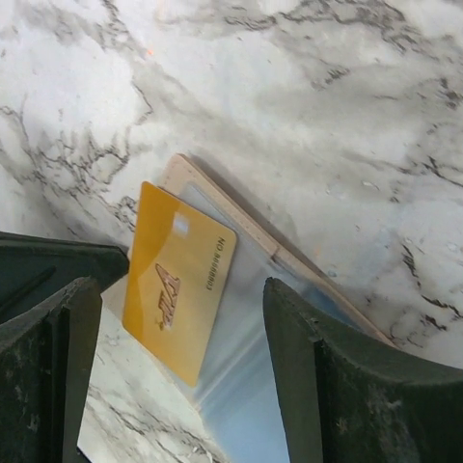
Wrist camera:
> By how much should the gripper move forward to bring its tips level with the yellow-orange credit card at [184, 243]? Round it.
0.03 meters
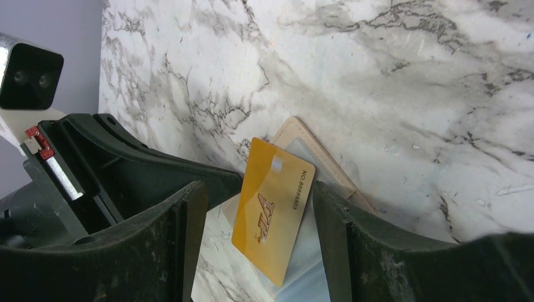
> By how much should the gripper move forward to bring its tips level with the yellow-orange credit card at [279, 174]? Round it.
0.02 meters
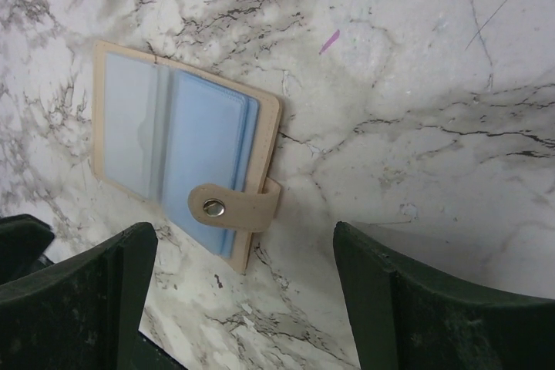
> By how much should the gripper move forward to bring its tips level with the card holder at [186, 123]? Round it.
0.08 meters
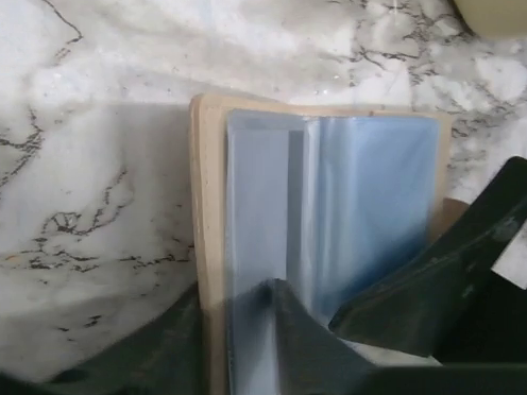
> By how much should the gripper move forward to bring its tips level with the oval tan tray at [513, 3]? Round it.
0.12 meters
